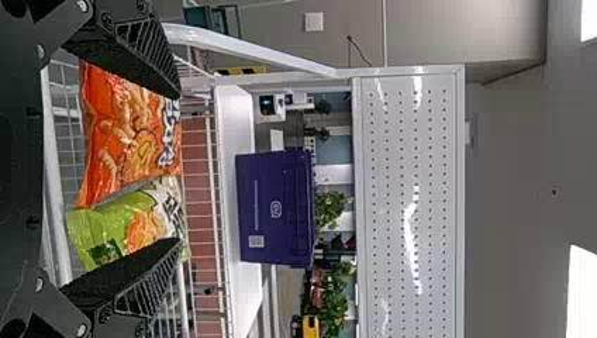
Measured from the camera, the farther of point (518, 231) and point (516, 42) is point (518, 231).
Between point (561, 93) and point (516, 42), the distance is 0.43 meters.
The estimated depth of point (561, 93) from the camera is 1.88 meters.
